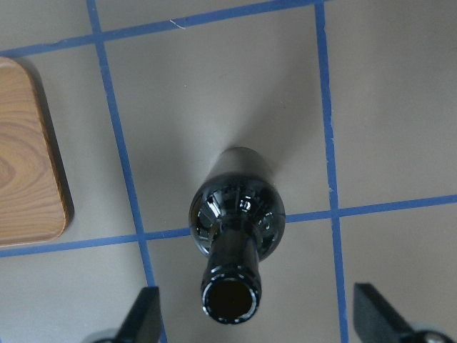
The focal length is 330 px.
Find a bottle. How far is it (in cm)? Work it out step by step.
Pixel: (237, 216)
Edges: (195, 242), (284, 228)
Apparent size = √((284 − 195)² + (242 − 228)²) = 90 px
Actual size ≈ 6.6 cm
Distance = focal length × actual size ÷ apparent size = 330 × 6.6 ÷ 90 = 24.2 cm
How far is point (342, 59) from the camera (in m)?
0.360
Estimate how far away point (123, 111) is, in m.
0.387
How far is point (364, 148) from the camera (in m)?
0.380
